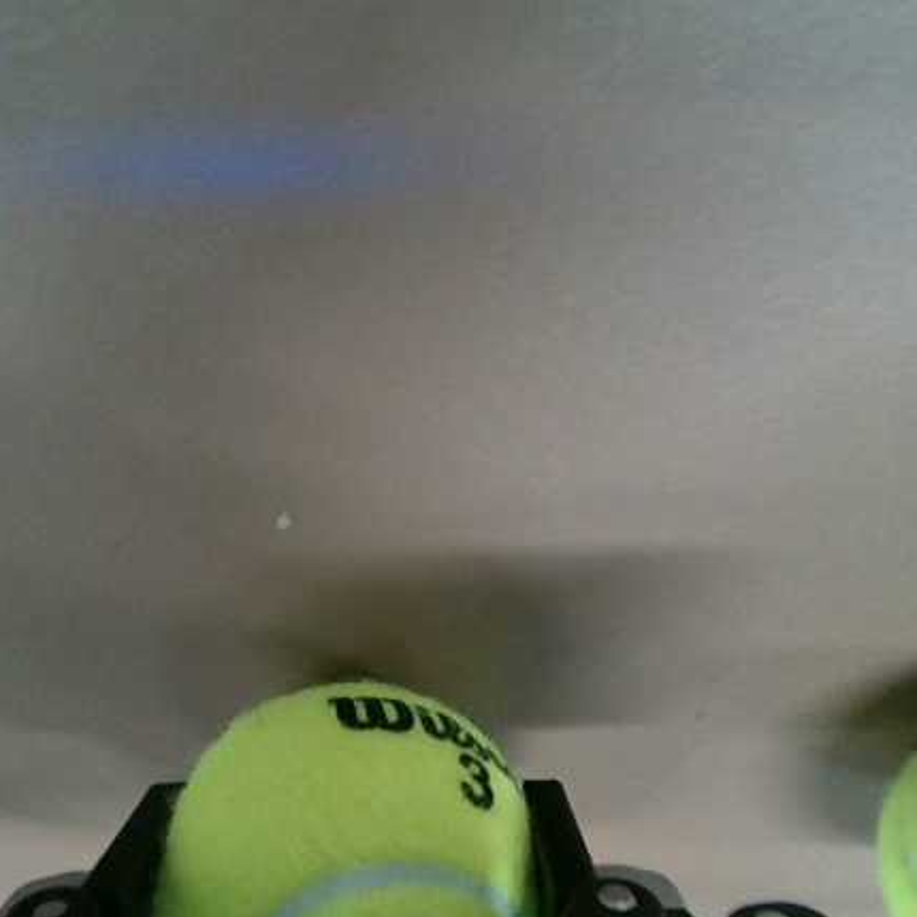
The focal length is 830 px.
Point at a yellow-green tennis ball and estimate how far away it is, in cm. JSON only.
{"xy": [346, 875], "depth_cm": 11.1}
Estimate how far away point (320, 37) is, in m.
0.092
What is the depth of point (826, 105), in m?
0.095
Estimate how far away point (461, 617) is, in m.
0.146
